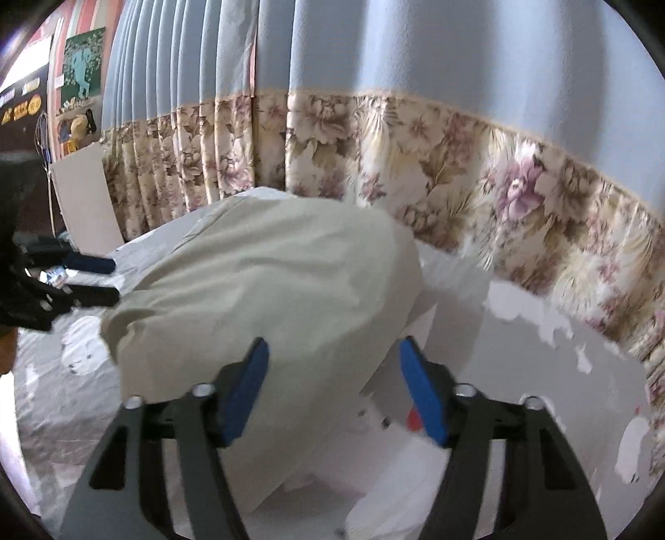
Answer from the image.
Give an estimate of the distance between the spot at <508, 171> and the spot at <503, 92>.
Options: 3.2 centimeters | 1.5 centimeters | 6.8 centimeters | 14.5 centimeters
14.5 centimeters
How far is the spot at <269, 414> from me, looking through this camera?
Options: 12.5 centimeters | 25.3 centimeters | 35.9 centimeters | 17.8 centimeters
12.5 centimeters
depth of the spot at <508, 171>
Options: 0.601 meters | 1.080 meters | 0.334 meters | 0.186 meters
0.334 meters
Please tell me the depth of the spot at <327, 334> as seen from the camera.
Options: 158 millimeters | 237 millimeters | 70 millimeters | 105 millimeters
158 millimeters
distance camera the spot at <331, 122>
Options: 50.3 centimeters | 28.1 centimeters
50.3 centimeters
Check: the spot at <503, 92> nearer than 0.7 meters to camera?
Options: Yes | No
Yes
